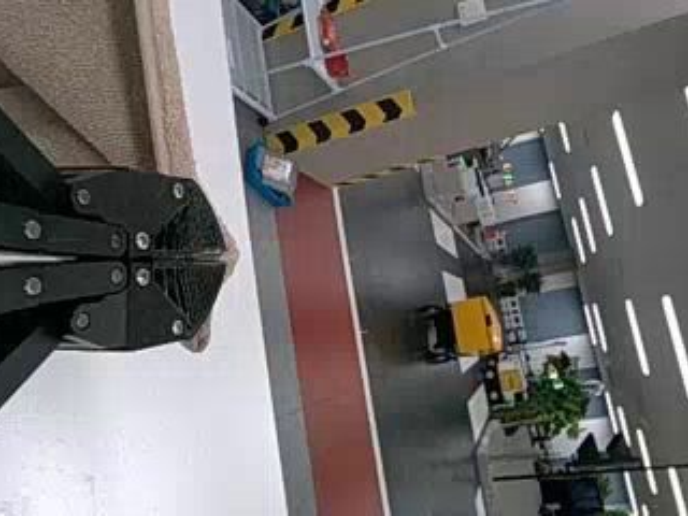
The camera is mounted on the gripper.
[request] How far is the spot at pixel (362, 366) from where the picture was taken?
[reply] 306.0 centimetres
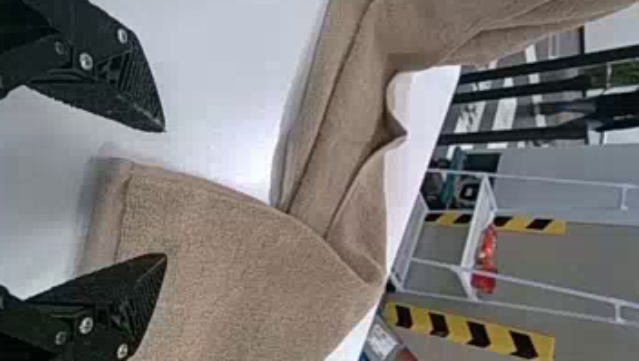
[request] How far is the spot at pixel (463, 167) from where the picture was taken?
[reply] 264.6 centimetres
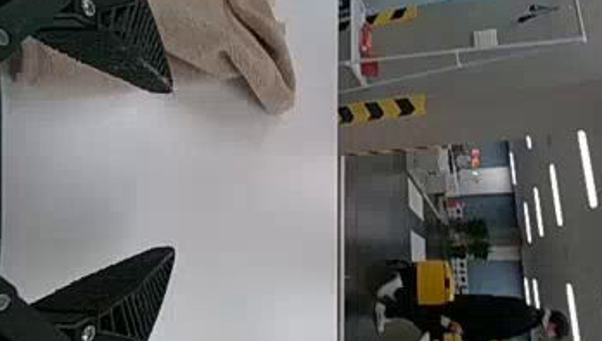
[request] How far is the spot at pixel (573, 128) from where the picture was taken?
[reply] 225.4 centimetres
